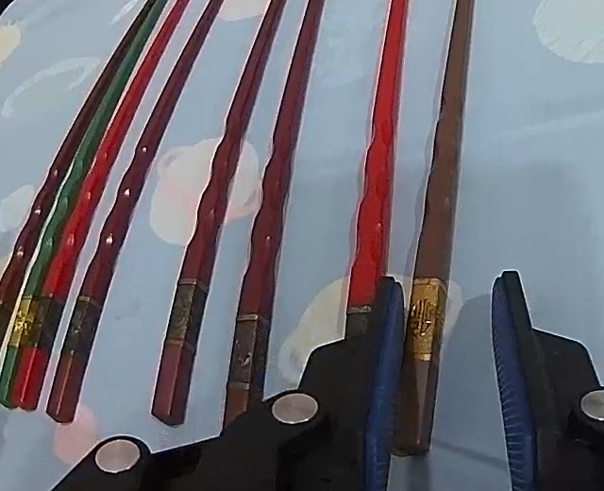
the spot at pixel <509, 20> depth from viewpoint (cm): 16.9
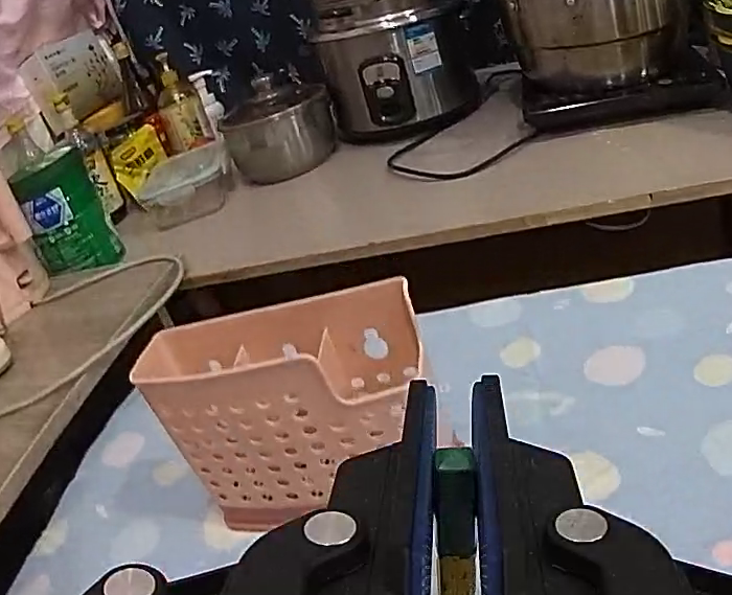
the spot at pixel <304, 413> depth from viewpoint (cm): 38.9
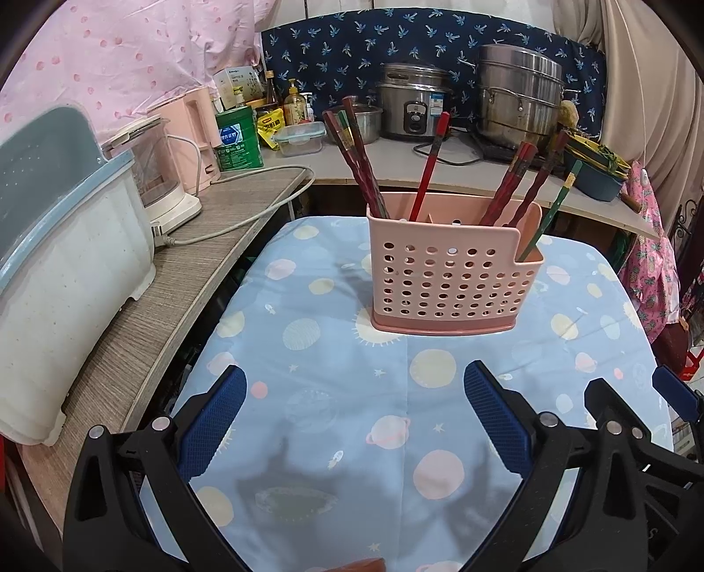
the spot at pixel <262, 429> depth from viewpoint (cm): 23.4
